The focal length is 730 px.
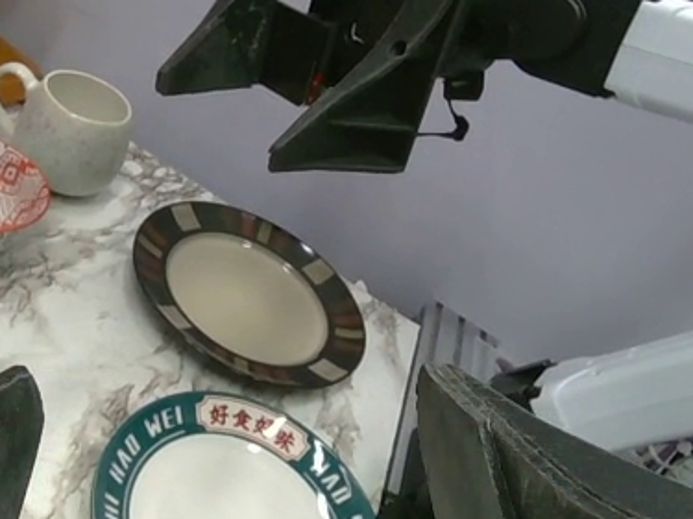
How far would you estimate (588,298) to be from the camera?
0.775m

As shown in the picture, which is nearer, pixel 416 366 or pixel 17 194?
pixel 17 194

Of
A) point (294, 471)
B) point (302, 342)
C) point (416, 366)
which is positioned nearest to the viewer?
point (294, 471)

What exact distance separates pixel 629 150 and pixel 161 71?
1.558ft

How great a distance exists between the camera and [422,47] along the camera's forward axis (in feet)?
1.149

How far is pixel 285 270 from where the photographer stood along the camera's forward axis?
0.695 meters

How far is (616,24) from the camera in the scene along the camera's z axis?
1.315 ft

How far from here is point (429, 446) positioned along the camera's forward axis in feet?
0.465

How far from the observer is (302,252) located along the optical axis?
71.3 cm

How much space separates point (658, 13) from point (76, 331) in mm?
416

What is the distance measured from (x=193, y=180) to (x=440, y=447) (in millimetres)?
706

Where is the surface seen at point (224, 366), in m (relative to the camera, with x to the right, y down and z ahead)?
(-0.097, 0.085, 0.568)

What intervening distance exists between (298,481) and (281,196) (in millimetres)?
372

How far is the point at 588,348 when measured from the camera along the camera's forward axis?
31.51 inches

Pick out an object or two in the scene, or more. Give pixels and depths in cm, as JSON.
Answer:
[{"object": "white mug", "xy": [71, 128], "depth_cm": 57.0}]

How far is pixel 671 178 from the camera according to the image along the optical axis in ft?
2.306

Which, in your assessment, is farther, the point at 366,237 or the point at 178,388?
the point at 366,237

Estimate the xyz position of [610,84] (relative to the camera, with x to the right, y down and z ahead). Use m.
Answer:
(0.141, -0.094, 0.411)
